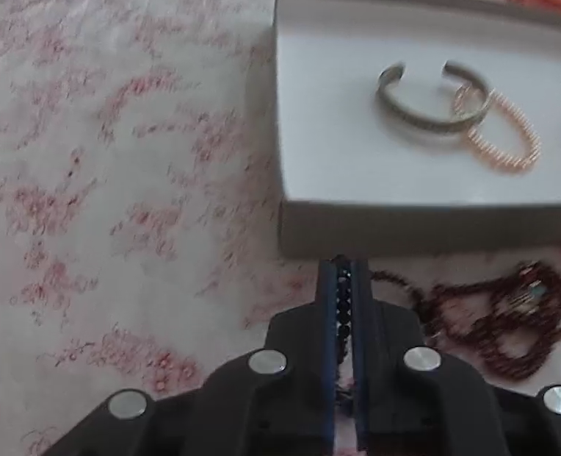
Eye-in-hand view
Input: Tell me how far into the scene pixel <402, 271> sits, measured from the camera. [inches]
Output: Approx. 7.0 in.
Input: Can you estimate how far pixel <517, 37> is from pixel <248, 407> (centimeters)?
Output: Approx. 34.8 cm.
